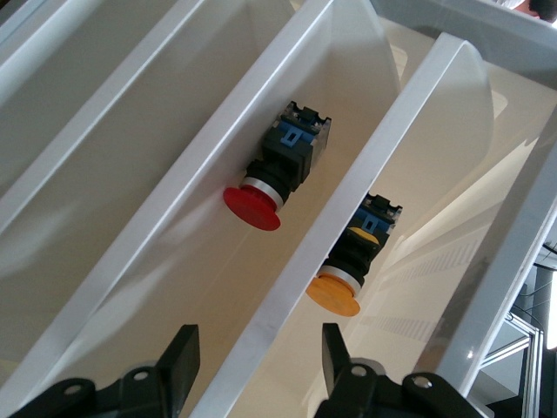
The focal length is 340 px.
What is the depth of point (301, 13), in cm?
17.1
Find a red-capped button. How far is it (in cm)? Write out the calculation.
Pixel: (253, 206)
Edge pixels: (226, 188), (279, 223)
Apparent span = √((279 - 226)² + (223 - 188)²) = 64 px
Real span ≈ 3.7 cm
Depth = focal length × real span / apparent span = 340 × 3.7 / 64 = 19.7 cm
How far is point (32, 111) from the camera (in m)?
0.201
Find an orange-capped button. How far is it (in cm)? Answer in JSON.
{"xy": [335, 292], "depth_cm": 20.0}
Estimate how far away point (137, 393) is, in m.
0.103
